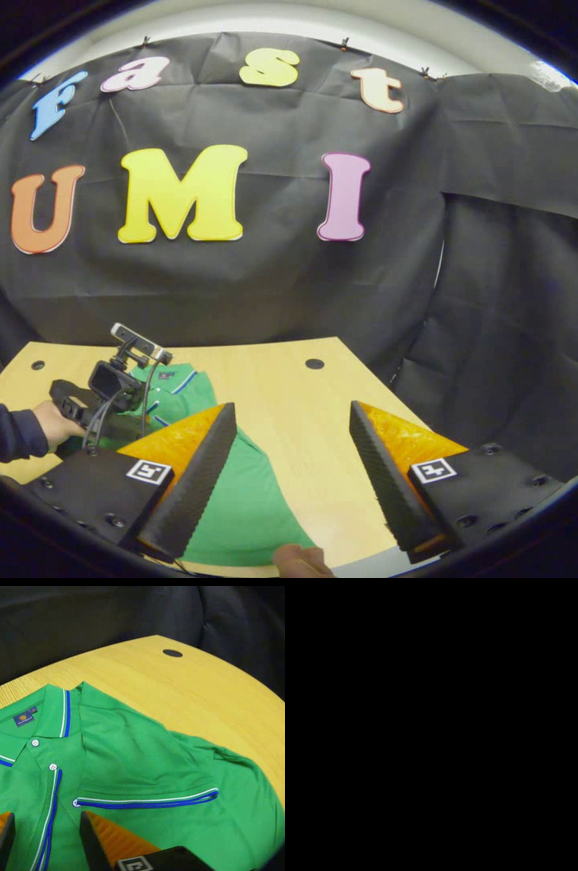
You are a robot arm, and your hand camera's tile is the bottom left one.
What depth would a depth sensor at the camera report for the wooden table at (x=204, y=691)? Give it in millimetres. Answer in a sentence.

The scene depth at the wooden table at (x=204, y=691) is 332 mm.

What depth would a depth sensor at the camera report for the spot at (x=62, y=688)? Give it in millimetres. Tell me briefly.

The scene depth at the spot at (x=62, y=688) is 292 mm.

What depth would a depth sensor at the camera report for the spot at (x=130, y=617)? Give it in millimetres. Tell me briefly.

The scene depth at the spot at (x=130, y=617) is 454 mm.

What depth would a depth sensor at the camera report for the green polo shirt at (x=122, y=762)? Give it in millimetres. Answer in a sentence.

The scene depth at the green polo shirt at (x=122, y=762) is 191 mm.

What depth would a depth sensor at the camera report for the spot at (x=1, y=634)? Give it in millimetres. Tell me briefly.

The scene depth at the spot at (x=1, y=634) is 236 mm.

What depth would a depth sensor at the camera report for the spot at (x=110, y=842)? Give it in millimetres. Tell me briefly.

The scene depth at the spot at (x=110, y=842) is 93 mm.

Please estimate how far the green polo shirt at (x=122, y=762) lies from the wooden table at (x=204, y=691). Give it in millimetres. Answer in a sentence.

Between the green polo shirt at (x=122, y=762) and the wooden table at (x=204, y=691), the distance is 231 mm.

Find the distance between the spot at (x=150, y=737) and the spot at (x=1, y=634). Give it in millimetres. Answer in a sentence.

The distance of the spot at (x=150, y=737) from the spot at (x=1, y=634) is about 333 mm.

